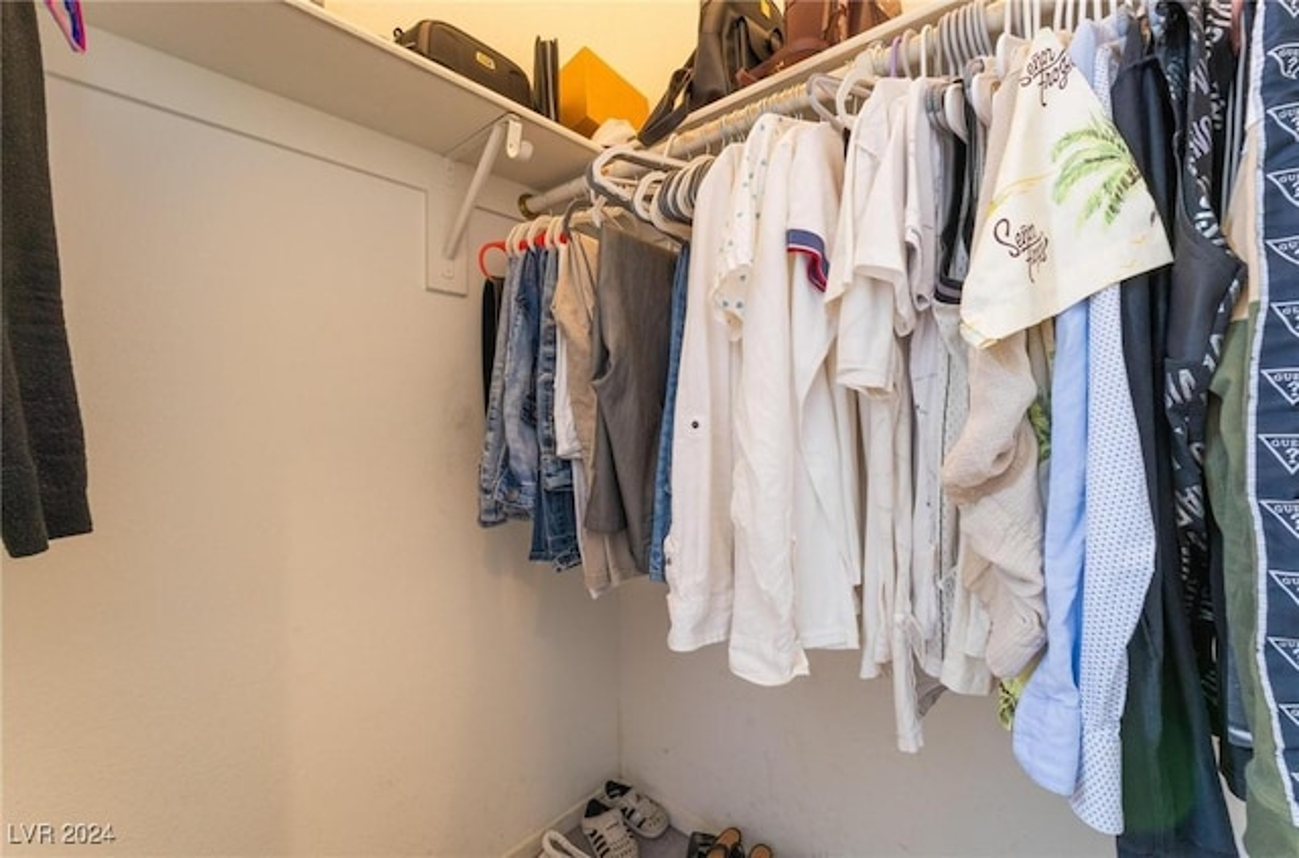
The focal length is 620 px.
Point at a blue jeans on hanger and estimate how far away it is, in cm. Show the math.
Pixel: (666, 433)
Edges: (654, 579), (687, 246)
Apparent size = sqrt((687 - 654)^2 + (579 - 246)^2) = 335 px
Actual size: about 57.4 cm
Depth = focal length * actual size / apparent size = 620 * 57.4 / 335 = 106.2 cm
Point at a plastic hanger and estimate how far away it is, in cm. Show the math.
Pixel: (855, 82)
Edges: (839, 120), (873, 45)
Apparent size = sqrt((873 - 839)^2 + (120 - 45)^2) = 82 px
Actual size: about 13.1 cm
Depth = focal length * actual size / apparent size = 620 * 13.1 / 82 = 99.0 cm
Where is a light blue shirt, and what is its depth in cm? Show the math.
Pixel: (1062, 575)
Edges: (1050, 790), (1082, 303)
Apparent size = sqrt((1082 - 1050)^2 + (790 - 303)^2) = 488 px
Actual size: about 54.3 cm
Depth = focal length * actual size / apparent size = 620 * 54.3 / 488 = 69.0 cm
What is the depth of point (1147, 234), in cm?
66.8
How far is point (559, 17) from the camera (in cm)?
183.2
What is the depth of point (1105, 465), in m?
0.667
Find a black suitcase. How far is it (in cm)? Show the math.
Pixel: (467, 57)
Edges: (396, 29), (530, 90)
Apparent size = sqrt((530 - 396)^2 + (90 - 29)^2) = 147 px
Actual size: about 30.2 cm
Depth = focal length * actual size / apparent size = 620 * 30.2 / 147 = 127.4 cm
